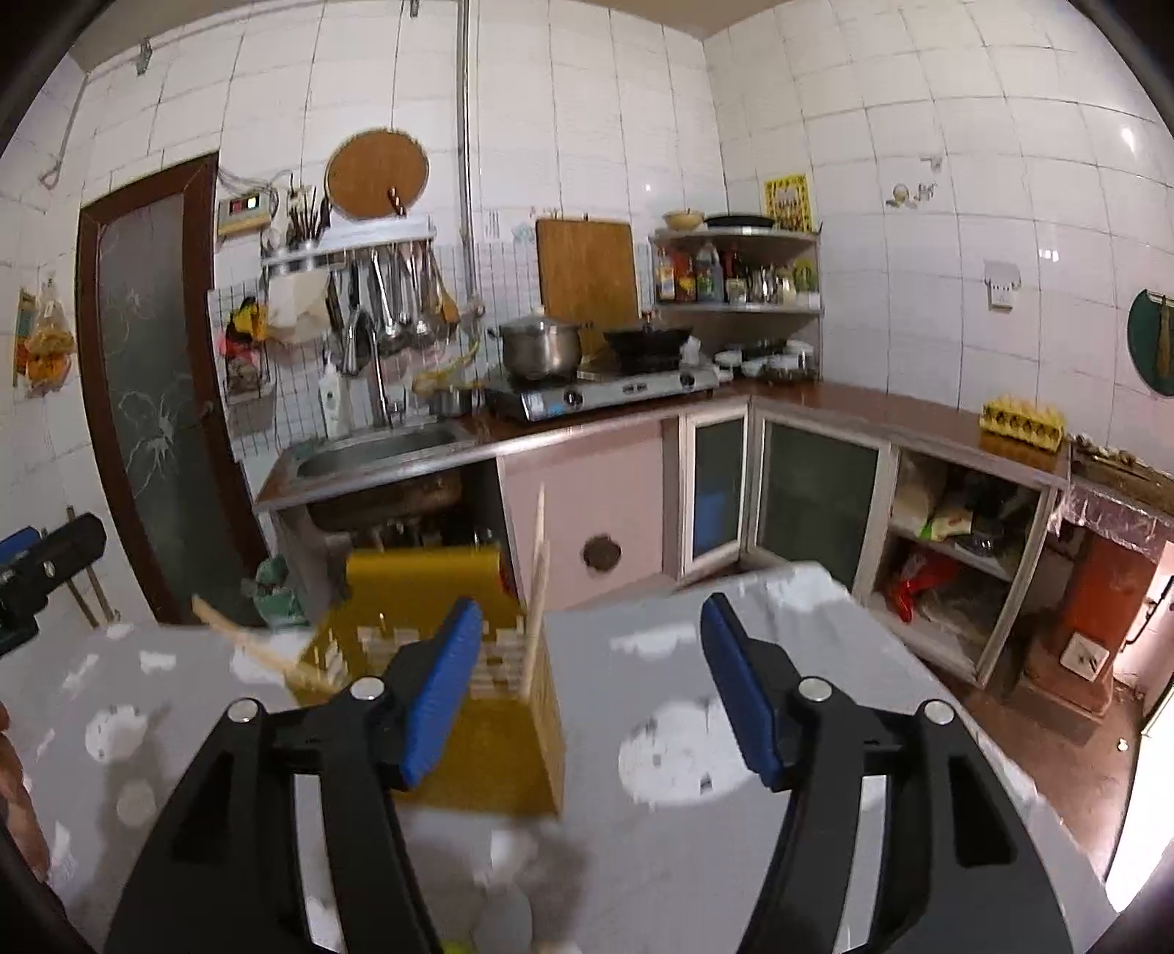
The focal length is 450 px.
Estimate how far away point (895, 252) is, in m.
1.29
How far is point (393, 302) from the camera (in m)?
1.28
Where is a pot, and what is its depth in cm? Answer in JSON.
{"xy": [540, 349], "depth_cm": 126.7}
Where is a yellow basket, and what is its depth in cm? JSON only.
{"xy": [503, 750], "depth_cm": 21.1}
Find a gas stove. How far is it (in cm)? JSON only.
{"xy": [593, 389], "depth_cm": 125.9}
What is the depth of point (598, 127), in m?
1.49
